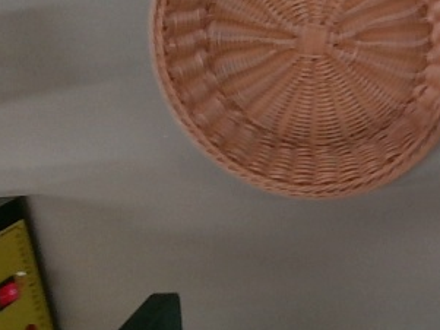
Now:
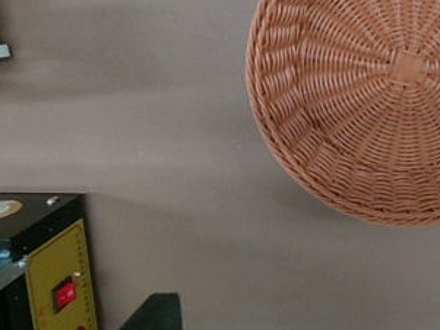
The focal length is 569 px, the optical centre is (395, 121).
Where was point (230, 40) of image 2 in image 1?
[143, 31]
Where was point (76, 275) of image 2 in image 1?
[20, 274]
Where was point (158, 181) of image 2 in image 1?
[93, 177]
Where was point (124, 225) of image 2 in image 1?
[67, 223]
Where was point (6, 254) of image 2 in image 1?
out of view
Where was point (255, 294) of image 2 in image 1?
[200, 280]
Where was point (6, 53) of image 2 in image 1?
out of view
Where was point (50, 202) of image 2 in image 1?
out of view
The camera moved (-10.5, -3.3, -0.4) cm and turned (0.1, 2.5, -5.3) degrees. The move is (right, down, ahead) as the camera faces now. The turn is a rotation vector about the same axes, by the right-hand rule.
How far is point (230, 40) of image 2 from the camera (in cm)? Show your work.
Same point in image 1: (143, 31)
Lens distortion: small
With the camera's turn undone = (143, 31) rotated by (-0.1, -2.5, 5.3) degrees = (122, 6)
Disparity in x = 122 - 230 = -108 px
Pixels from centre = 122 - 395 = -273 px
Depth = (focal length * move right - pixels from centre * move ahead) / disparity = (569 * (-10.5) - (-273) * (-0.4)) / (-108) = (-5974.5 - 109.2) / (-108) = -6083.7 / (-108) = 56.3 cm
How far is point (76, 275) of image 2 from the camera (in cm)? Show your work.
Same point in image 1: (20, 274)
Lens distortion: small
With the camera's turn undone = (20, 274) rotated by (-0.1, -2.5, 5.3) degrees = (-30, 242)
Disparity in x = -30 - 76 = -106 px
Pixels from centre = -30 - 395 = -425 px
Depth = (focal length * move right - pixels from centre * move ahead) / disparity = (569 * (-10.5) - (-425) * (-0.4)) / (-106) = (-5974.5 - 170) / (-106) = -6144.5 / (-106) = 58.0 cm
